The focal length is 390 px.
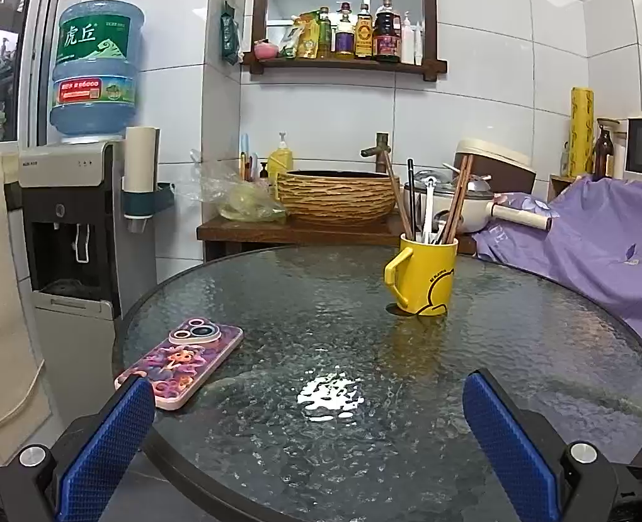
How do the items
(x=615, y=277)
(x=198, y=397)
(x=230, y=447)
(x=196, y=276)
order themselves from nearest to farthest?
(x=230, y=447), (x=198, y=397), (x=196, y=276), (x=615, y=277)

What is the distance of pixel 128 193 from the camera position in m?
0.887

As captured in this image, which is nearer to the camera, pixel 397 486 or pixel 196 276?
pixel 397 486

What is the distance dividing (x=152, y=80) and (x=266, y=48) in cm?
45.7

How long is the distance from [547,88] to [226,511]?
1.735 m

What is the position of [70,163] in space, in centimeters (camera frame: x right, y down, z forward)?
(-62.5, -24.5, 79.8)

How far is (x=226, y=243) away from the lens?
110.3 cm

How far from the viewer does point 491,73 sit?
131.3cm

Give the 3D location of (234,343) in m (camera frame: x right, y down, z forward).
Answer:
(-0.098, 0.094, 0.423)

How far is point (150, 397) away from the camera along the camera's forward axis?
0.107 m

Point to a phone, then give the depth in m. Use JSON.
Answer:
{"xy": [179, 355], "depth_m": 0.381}

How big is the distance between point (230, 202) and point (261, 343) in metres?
0.695

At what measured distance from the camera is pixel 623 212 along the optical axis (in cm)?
91.0

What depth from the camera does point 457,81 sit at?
1335mm

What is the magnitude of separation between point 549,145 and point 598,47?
533 mm

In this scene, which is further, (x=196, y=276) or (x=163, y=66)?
(x=163, y=66)

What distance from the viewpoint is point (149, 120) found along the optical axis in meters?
1.046

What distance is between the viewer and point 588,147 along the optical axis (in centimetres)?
116.9
